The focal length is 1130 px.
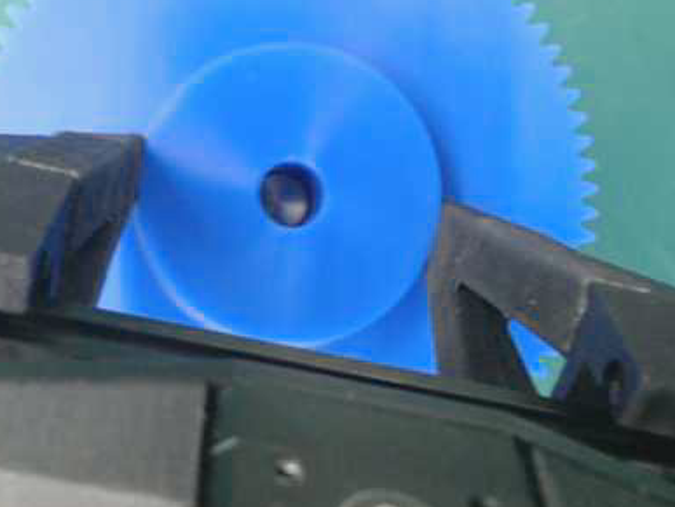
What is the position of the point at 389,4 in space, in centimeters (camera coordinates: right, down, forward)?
(0.8, -4.0, 18.2)

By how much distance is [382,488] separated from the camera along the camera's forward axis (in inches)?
3.53

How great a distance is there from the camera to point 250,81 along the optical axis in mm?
176

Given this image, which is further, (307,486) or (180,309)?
(180,309)

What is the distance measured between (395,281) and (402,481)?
0.09 metres

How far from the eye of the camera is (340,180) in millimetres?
178

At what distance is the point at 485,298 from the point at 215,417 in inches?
3.36

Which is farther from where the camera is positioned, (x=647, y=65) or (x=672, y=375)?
(x=647, y=65)

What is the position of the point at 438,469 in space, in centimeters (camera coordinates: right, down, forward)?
(0.8, 1.8, 9.4)

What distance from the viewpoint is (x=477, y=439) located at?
9.9cm

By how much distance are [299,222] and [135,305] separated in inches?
1.15

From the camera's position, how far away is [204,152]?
177 millimetres

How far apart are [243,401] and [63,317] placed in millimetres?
37

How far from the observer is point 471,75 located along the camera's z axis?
0.18m

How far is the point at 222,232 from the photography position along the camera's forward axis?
6.98 inches

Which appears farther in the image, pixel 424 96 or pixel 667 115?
pixel 667 115

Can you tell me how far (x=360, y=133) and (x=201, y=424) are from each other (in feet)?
0.29

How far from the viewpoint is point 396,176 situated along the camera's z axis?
0.18 metres

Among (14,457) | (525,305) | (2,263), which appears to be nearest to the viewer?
(14,457)

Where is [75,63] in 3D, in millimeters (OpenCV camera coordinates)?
(-41, -30, 177)

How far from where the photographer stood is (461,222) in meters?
0.17

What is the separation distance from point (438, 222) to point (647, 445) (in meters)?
0.06

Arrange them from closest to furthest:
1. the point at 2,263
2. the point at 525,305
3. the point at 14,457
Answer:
the point at 14,457 → the point at 2,263 → the point at 525,305
